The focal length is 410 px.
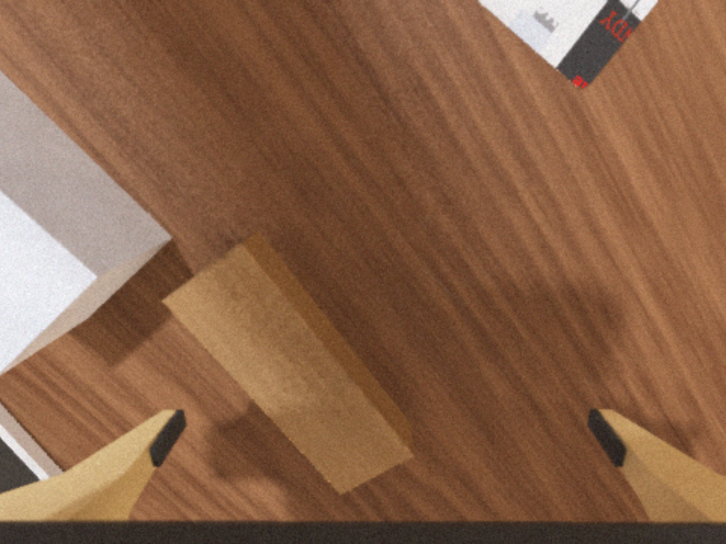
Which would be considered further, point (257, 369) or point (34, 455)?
point (34, 455)

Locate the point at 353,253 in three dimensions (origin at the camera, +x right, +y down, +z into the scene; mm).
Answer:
(-3, -7, 142)

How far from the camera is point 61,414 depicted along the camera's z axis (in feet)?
0.552

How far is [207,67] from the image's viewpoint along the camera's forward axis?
125mm

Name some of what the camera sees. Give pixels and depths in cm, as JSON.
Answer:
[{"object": "block", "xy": [294, 363], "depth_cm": 13.5}]

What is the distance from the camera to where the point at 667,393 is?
15.6cm

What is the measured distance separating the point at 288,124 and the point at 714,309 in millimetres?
161

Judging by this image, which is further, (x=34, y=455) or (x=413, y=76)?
(x=34, y=455)

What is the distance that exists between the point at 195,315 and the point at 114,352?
5.2 centimetres

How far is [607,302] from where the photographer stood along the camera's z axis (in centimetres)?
14.4

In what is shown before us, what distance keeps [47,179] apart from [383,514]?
0.571 feet

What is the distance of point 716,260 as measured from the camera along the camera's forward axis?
0.138 meters

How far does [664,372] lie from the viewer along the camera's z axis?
153 mm

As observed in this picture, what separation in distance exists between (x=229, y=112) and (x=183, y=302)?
60 millimetres

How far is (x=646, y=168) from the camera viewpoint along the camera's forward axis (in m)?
0.129

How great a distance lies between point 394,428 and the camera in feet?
0.476

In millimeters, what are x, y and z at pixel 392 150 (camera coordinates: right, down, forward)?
(9, -38, 130)
